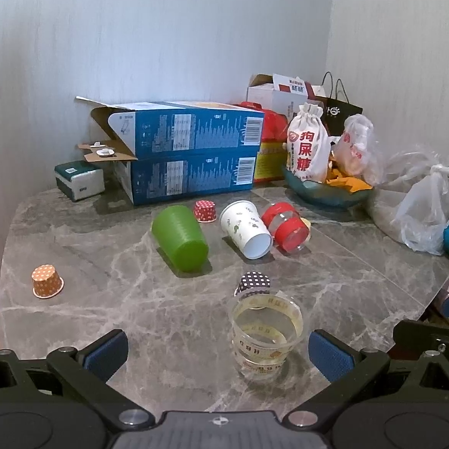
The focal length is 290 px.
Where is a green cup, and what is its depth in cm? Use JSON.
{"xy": [175, 229], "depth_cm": 40.1}
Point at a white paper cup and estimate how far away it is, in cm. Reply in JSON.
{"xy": [240, 220], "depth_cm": 44.3}
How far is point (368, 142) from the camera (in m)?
0.537
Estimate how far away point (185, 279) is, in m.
0.405
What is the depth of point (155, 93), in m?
0.691
